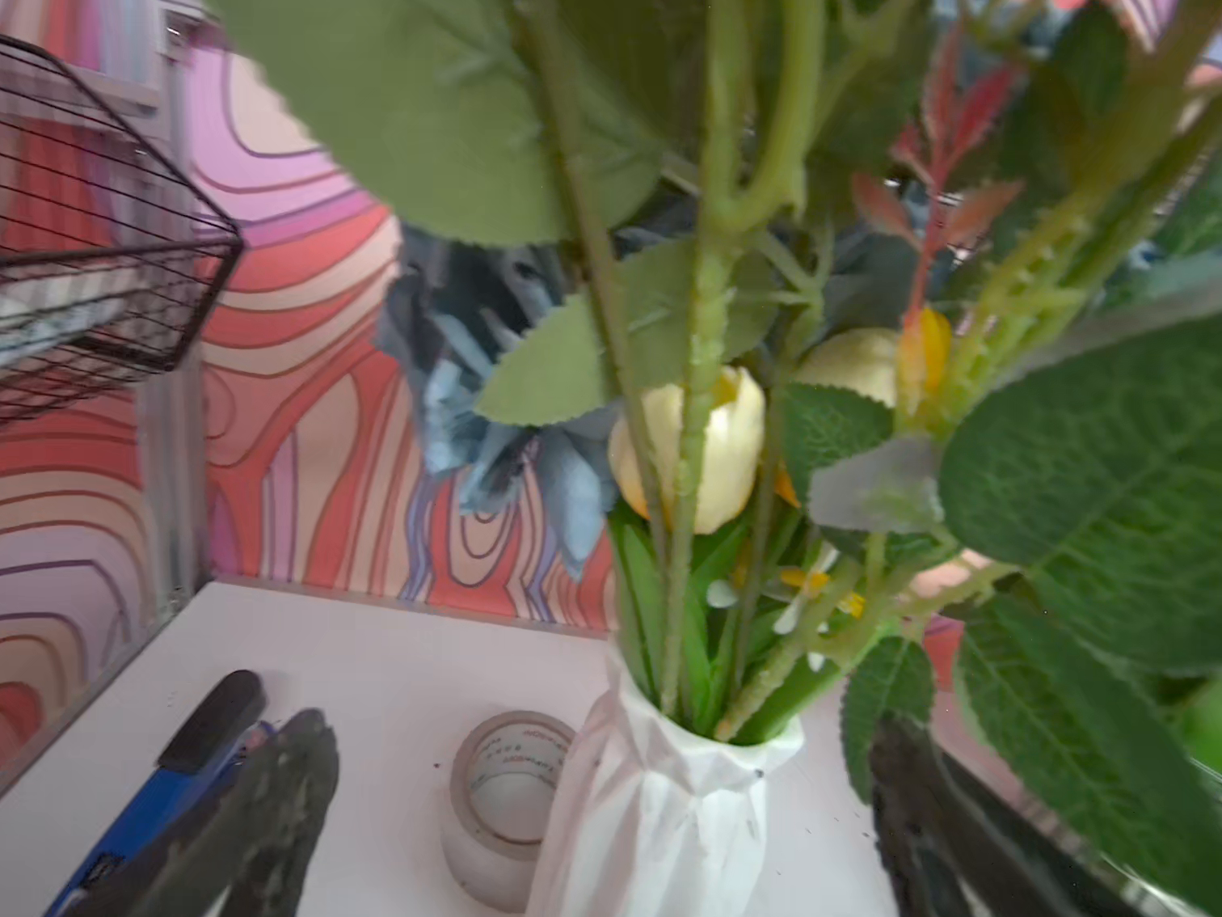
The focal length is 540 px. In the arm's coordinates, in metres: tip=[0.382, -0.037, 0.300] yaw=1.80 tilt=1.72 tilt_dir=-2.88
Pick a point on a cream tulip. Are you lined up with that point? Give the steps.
Cream tulip: at (720, 452)
Spot straight below the gripper: (591, 740)
Gap right in the picture ≈ 0.017 m
Gap up in the picture ≈ 0.031 m
Picture right, in the arm's axes = (cos(yaw), sin(yaw)) = (cos(1.80), sin(1.80)) = (-0.227, 0.974)
Picture up, in the arm's axes = (-sin(yaw), cos(yaw)) = (-0.974, -0.227)
Move = gap right · picture right + gap up · picture up = 0.017 · (-0.227, 0.974) + 0.031 · (-0.974, -0.227) = (-0.034, 0.010) m
Goal = tip + move = (0.382, -0.037) + (-0.034, 0.010) = (0.348, -0.027) m
Distance to move = √((-0.034)² + 0.010²) = 0.035 m
Lined up (within 0.02 m)? 0.035 ≥ 0.02, so no
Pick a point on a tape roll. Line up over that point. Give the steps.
Tape roll: at (510, 788)
Spot straight below the gripper: (591, 740)
Gap right in the picture ≈ 0.002 m
Gap up in the picture ≈ 0.217 m (measured in the arm's xy plane; from this camera angle, the point appears below the landing spot)
Picture right, in the arm's axes = (cos(yaw), sin(yaw)) = (cos(1.80), sin(1.80)) = (-0.227, 0.974)
Picture up, in the arm's axes = (-sin(yaw), cos(yaw)) = (-0.974, -0.227)
Move = gap right · picture right + gap up · picture up = 0.002 · (-0.227, 0.974) + 0.217 · (-0.974, -0.227) = (-0.212, -0.047) m
Goal = tip + move = (0.382, -0.037) + (-0.212, -0.047) = (0.170, -0.084) m
Distance to move = √((-0.212)² + (-0.047)²) = 0.217 m
Already lined up (within 0.02 m)? 0.217 ≥ 0.02, so no
